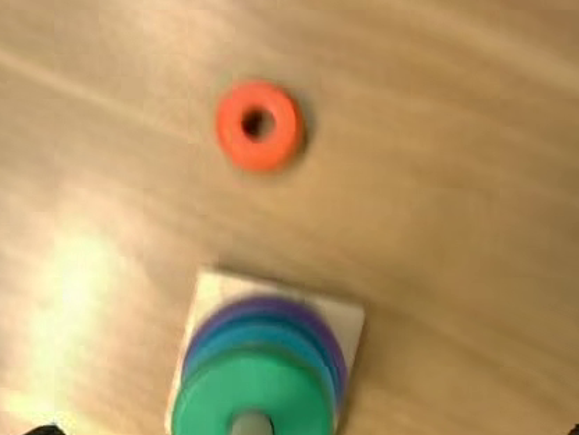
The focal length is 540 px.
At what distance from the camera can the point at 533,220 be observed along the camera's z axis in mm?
285

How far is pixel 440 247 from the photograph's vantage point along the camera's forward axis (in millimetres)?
285

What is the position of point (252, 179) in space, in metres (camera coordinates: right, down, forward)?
(-0.019, -0.020, 0.285)

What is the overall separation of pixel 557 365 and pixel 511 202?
9.3 cm

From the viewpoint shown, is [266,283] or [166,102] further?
[166,102]

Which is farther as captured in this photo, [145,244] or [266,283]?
[145,244]

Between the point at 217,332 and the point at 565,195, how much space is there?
199 mm

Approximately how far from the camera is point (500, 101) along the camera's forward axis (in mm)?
286

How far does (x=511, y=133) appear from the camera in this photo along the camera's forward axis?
286 mm

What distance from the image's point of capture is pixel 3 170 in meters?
0.285

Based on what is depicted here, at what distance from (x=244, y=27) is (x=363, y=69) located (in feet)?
0.215

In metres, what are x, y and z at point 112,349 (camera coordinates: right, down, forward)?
(-0.093, 0.069, 0.283)

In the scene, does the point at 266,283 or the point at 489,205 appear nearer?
the point at 266,283

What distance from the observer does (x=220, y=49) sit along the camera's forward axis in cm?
28.7

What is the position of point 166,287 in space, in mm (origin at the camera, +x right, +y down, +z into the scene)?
(-64, 37, 284)

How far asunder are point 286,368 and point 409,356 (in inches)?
4.78

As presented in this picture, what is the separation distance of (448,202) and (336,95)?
3.22 inches

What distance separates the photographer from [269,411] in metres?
0.184

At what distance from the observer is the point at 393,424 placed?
28.2 cm

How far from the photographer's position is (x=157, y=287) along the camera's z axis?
284 millimetres

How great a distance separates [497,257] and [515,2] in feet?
0.444
